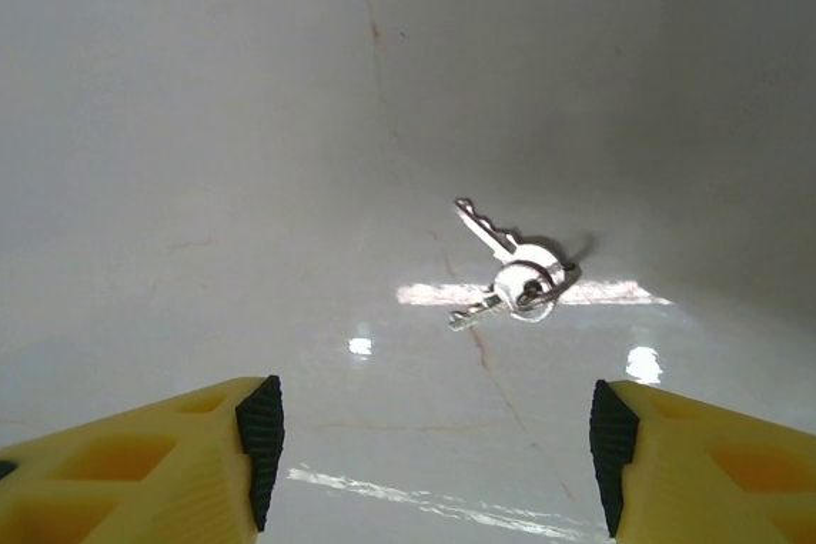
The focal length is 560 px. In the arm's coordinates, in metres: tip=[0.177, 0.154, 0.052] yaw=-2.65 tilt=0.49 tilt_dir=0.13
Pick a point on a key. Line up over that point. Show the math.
Key: pixel (507, 272)
Going straight down, the gripper lands at: (515, 305)
Gap right in the picture ≈ -0.002 m
Gap up in the picture ≈ 0.008 m
Picture right, in the arm's axes = (cos(yaw), sin(yaw)) = (cos(-2.65), sin(-2.65)) = (-0.882, -0.472)
Picture up, in the arm's axes = (-sin(yaw), cos(yaw)) = (0.472, -0.882)
Move = gap right × picture right + gap up × picture up = -0.002 × (-0.882, -0.472) + 0.008 × (0.472, -0.882) = (0.006, -0.006) m
New position = tip + move = (0.177, 0.154) + (0.006, -0.006) = (0.183, 0.148) m
Length of the move = √(0.006² + (-0.006)²) = 0.008 m
Already lined up (within 0.02 m)? 0.008 < 0.02, so yes
